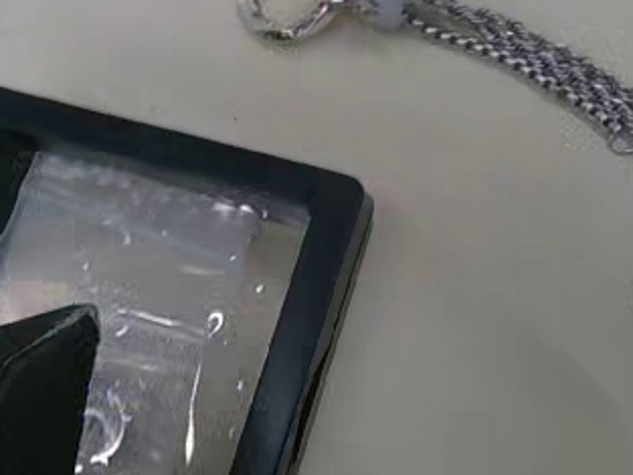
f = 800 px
Operator: How far away does the case at (138, 269) sit from the point where this was shot?
Robot: About 13.5 cm from the camera.
Operator: Could you estimate how far the point at (330, 263) is from the camera?
Robot: Roughly 11.7 cm.
Operator: camera to the point at (613, 73) distance pls
Robot: Looks like 13.2 cm.
Operator: How far does the point at (371, 15) lie from the point of view of this shot?
Robot: Estimated at 13.7 cm.
